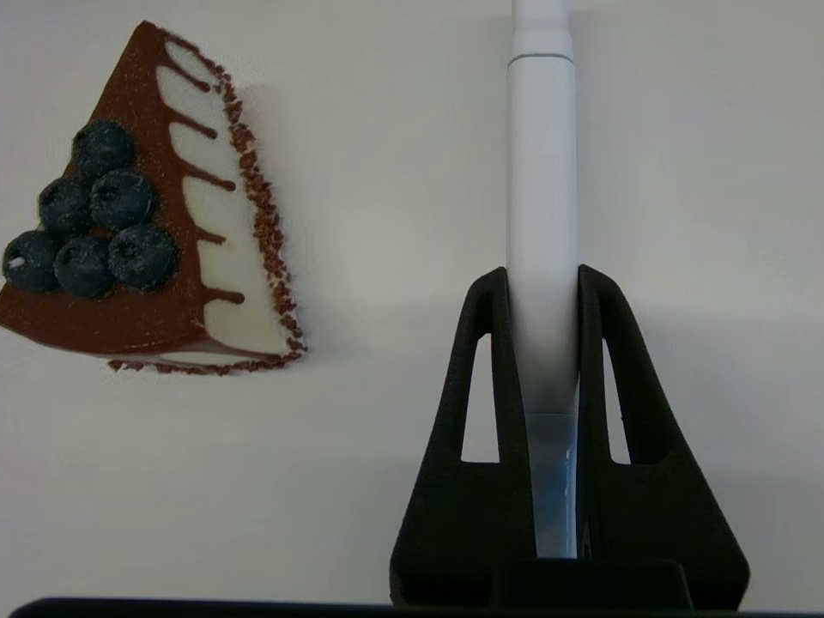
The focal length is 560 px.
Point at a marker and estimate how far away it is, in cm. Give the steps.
Position in the image: (541, 172)
Edges: (508, 278), (577, 278)
Size in pixels = 577 - 508 = 69 px
Real size ≈ 1.7 cm
Depth = focal length * real size / size in pixels = 560 * 1.7 / 69 = 13.8 cm
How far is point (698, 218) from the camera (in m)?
0.17
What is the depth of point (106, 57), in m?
0.23
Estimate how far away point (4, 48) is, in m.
0.24
